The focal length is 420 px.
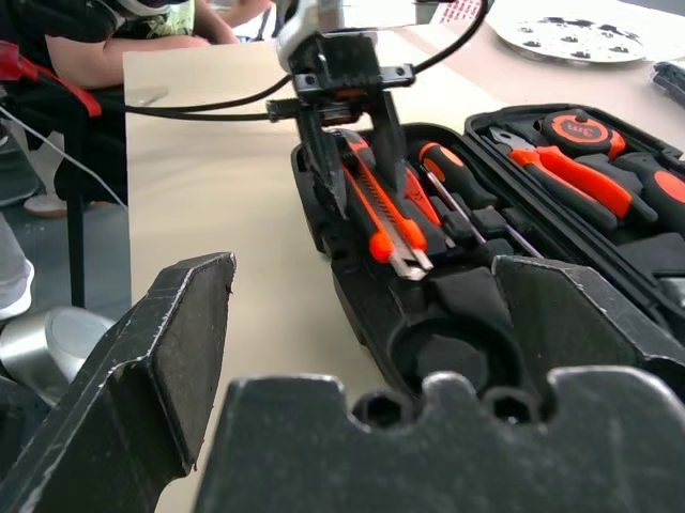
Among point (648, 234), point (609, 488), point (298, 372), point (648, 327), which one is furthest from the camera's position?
point (648, 234)

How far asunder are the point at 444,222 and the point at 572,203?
81 mm

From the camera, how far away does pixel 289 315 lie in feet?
0.767

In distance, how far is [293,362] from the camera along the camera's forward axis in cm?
21.3

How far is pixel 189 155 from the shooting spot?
361 millimetres

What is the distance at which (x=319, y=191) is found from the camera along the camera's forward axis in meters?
0.265

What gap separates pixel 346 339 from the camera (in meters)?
0.224

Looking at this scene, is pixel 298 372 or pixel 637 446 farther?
pixel 298 372

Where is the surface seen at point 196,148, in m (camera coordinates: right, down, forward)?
(-0.124, -0.093, 0.369)

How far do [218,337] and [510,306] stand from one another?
66 millimetres

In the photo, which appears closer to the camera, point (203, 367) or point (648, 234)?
point (203, 367)

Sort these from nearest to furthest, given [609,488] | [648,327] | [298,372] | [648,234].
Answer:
[609,488] → [648,327] → [298,372] → [648,234]

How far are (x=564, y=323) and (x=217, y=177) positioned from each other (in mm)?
304

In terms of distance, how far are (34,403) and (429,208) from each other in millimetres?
319

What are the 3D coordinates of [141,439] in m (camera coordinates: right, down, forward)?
(-0.028, 0.027, 0.060)

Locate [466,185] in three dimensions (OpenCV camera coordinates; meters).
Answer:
(0.088, -0.047, 0.288)

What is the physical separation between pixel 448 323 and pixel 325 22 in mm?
175

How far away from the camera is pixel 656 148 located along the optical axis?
322mm

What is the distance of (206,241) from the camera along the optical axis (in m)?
0.280

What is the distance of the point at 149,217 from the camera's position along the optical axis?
0.300 m

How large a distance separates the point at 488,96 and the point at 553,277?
0.447 meters

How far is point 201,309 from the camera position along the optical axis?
0.077 m
